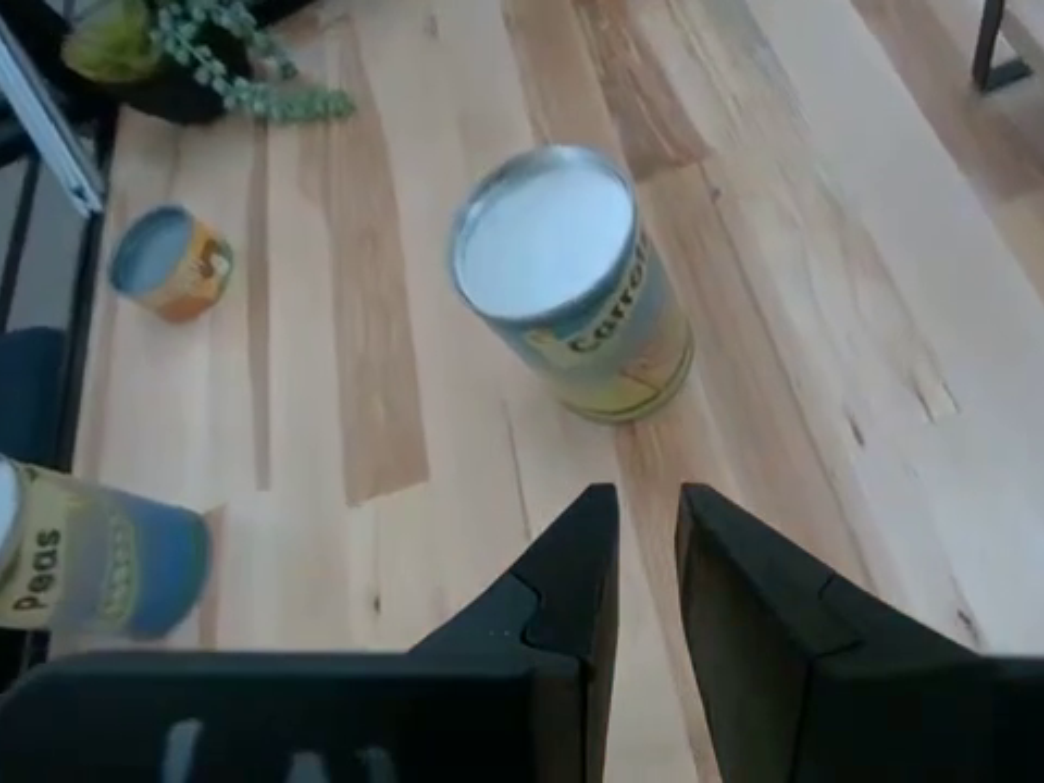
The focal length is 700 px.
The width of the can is 6 centimeters.
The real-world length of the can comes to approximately 11 centimeters.
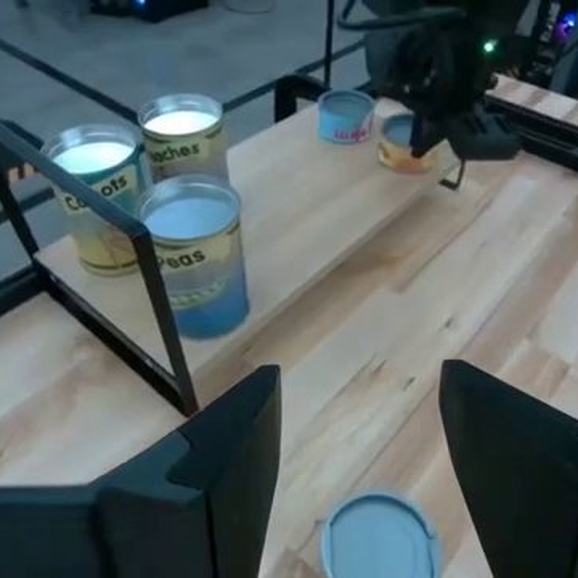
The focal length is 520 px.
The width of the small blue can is 6 centimeters.
